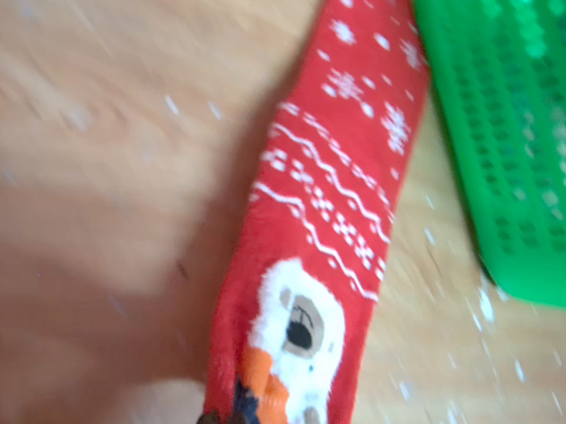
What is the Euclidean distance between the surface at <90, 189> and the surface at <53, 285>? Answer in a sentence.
They're about 0.030 metres apart.

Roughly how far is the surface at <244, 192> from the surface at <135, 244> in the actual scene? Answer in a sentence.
It's about 0.048 metres.

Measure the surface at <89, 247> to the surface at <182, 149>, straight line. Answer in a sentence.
It comes to 0.047 metres.

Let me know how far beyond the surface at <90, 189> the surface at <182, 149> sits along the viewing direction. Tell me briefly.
Roughly 0.023 metres farther from the camera.

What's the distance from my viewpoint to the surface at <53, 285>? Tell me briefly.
0.095 metres from the camera.

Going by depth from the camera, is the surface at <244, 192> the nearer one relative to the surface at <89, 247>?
no

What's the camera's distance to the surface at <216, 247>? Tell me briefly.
0.131 metres or so.

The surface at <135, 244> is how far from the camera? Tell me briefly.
About 0.113 metres.

